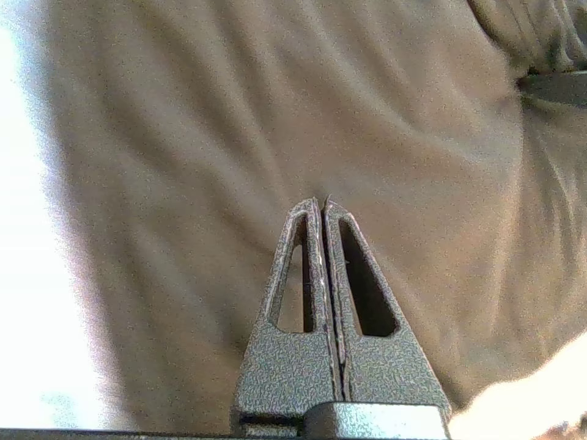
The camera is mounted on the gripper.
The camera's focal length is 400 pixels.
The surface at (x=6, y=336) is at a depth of 12.3 centimetres.
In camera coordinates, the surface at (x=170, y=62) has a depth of 14.1 centimetres.
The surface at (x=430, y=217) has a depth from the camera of 20.6 centimetres.
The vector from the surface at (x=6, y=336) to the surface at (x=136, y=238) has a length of 5.0 centimetres.
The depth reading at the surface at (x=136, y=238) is 14.0 centimetres.
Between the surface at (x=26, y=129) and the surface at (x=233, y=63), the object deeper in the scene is the surface at (x=233, y=63).
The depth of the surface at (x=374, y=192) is 18.6 centimetres.
